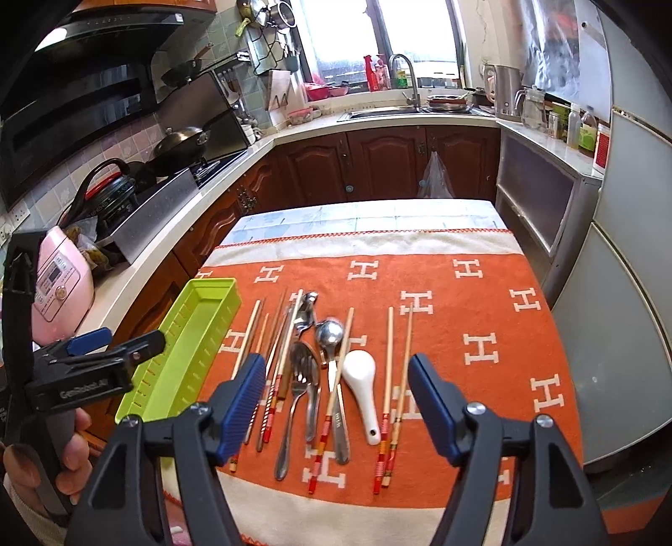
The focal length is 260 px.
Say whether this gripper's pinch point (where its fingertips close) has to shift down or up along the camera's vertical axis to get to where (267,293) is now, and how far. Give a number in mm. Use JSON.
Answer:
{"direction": "up", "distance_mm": 30}

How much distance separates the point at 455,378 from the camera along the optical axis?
0.264 metres

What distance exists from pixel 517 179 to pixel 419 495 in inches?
44.04

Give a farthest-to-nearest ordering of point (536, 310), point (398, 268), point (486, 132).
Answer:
point (486, 132) > point (398, 268) > point (536, 310)

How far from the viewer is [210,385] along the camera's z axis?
319 millimetres

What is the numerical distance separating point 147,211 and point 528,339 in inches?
31.61

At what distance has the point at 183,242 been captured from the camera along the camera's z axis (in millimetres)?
587

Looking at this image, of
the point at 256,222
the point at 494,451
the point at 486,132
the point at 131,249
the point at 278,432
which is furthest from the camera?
the point at 486,132

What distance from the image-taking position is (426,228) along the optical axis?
477 millimetres

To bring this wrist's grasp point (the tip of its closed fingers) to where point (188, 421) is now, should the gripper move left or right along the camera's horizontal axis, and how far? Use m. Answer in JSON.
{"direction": "left", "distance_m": 0.052}

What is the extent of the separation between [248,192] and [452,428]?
1004 millimetres

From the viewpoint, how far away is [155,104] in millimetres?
766

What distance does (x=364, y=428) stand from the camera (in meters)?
0.249

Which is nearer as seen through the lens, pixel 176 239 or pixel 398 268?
pixel 398 268

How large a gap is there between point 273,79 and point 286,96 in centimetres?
23.5

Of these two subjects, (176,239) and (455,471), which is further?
(176,239)

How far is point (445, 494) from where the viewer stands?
176 millimetres

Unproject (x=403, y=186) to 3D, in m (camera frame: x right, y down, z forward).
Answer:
(0.331, -0.508, 1.167)

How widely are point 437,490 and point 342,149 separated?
1.239 meters

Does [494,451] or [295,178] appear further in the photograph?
[295,178]

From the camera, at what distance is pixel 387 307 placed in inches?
14.18

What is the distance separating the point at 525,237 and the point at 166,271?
121.7 centimetres

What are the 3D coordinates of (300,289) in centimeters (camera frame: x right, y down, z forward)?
(-6.0, 0.0, 41.9)

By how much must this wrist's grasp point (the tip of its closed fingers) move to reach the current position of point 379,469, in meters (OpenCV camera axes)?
(0.042, 0.144, 0.081)

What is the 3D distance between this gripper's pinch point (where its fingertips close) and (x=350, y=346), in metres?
0.203

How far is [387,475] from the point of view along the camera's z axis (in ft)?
0.669

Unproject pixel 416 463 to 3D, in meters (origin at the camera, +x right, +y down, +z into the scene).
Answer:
(0.081, 0.177, 0.209)
